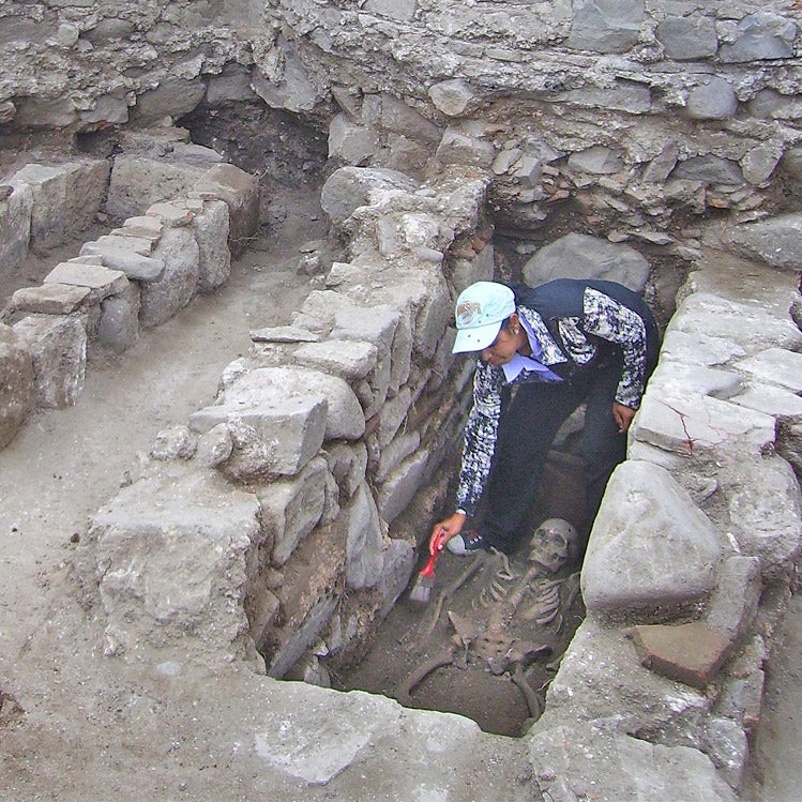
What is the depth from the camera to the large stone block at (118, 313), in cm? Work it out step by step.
Edge pixels: (125, 286), (125, 351)
True size across the line of sight ≈ 31.6 cm
Size in the image = 351 - 286 = 65 px
Focal length ≈ 1090 px
Depth = focal length · true size / size in the image = 1090 · 31.6 / 65 = 529.9 cm
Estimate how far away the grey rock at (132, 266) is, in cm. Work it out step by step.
Edge pixels: (100, 254), (164, 271)
True size across the line of sight ≈ 32.8 cm
Size in the image = √((164 - 100)² + (271 - 254)²) = 66 px
Depth = focal length · true size / size in the image = 1090 · 32.8 / 66 = 541.7 cm
